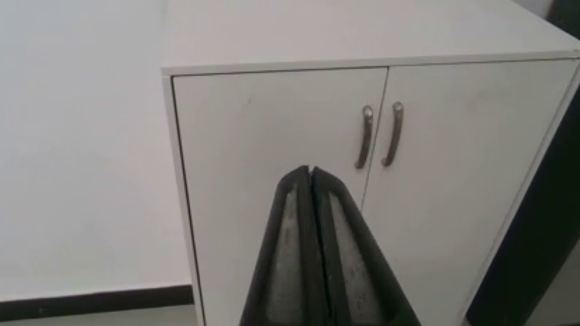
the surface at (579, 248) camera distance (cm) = 83.7
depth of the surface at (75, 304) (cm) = 110.3
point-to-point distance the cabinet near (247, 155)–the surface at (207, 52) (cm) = 13.2
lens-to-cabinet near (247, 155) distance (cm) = 58.0
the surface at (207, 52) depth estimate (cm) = 52.5
